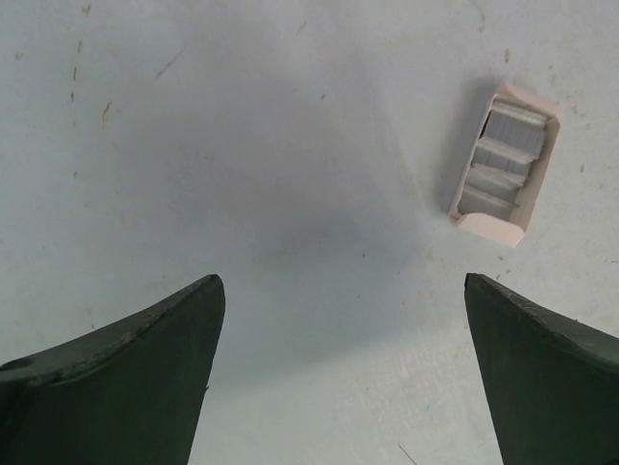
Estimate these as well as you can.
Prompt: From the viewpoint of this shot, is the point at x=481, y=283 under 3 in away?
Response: No.

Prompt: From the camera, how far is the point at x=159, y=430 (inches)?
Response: 4.0 in.

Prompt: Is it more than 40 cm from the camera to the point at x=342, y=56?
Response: No.

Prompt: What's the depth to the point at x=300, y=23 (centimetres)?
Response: 17.9 cm.

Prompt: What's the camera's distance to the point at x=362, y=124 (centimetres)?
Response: 18.0 cm.

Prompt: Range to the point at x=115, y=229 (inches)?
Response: 7.0 in.

